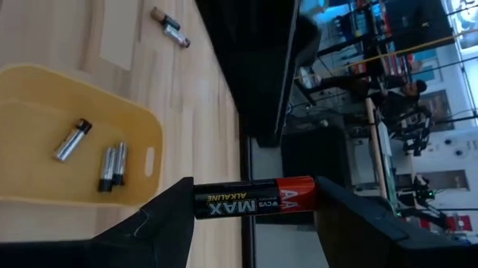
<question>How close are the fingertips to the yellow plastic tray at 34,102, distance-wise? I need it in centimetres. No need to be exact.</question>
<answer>24cm</answer>
